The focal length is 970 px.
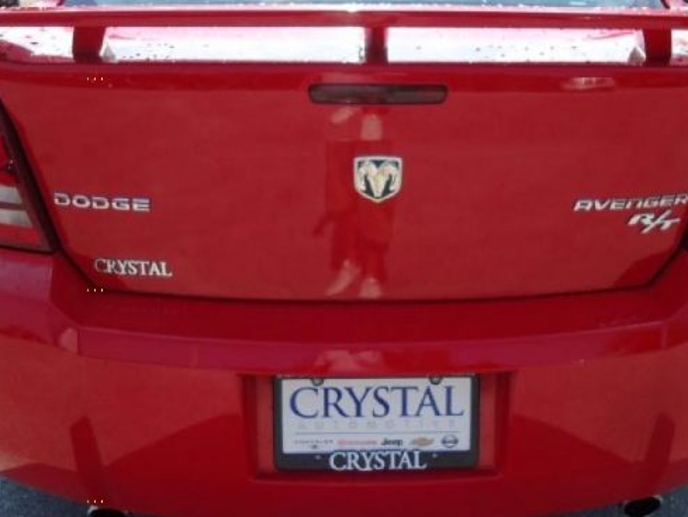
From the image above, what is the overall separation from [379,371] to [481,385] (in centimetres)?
19

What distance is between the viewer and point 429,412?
177 centimetres

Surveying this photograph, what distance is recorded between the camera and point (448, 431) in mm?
1785

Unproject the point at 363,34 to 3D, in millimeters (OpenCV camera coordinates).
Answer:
(36, -408, 1752)

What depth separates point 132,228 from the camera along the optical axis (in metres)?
1.75

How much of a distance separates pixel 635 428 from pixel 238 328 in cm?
76

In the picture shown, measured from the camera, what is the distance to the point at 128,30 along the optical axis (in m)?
1.84

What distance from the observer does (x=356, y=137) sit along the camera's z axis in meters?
1.64

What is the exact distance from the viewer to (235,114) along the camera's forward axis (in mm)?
1652

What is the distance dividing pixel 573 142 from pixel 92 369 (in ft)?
3.11

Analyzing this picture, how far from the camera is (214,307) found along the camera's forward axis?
1.78 meters

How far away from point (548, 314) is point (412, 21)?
0.59 meters

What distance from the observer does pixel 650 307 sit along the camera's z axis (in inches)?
70.6

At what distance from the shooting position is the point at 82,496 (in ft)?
6.33

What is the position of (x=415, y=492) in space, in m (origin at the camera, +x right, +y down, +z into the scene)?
(0.13, 0.43, 1.80)

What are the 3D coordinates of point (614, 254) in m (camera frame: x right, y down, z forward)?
(0.50, -0.01, 1.78)

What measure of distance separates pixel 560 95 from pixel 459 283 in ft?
1.25

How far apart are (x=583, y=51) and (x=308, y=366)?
75cm
